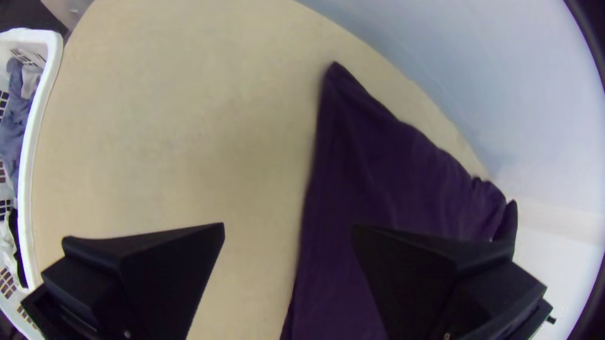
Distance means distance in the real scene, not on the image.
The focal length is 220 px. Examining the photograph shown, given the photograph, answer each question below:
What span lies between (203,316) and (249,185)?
154mm

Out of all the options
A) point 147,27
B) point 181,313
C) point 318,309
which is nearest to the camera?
point 181,313

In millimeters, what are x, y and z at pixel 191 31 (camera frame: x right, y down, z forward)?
(-91, -135, 159)

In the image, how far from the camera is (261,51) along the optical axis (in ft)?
0.60

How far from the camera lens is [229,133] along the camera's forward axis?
0.595 feet

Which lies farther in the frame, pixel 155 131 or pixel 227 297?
pixel 227 297

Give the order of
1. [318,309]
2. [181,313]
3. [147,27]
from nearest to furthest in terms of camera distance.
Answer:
[181,313] → [147,27] → [318,309]

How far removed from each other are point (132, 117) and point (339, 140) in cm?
20.1

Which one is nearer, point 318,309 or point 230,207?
point 230,207

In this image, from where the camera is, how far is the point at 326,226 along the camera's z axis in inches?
8.61

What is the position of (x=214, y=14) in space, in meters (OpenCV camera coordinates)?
(-0.072, -0.158, 0.163)

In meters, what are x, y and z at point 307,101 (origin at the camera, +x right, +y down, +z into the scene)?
(0.020, -0.071, 0.202)

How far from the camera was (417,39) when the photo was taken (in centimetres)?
28.3

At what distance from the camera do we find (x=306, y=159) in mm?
207

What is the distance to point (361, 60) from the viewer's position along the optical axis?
0.719ft

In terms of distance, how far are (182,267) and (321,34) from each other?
0.790 feet

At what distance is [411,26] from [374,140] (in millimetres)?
247

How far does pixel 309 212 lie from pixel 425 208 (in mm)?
179

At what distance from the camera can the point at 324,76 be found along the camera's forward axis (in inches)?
8.08

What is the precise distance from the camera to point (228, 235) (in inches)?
7.41

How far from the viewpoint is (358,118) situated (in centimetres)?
21.6

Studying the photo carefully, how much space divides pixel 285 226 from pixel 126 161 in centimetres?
16.1
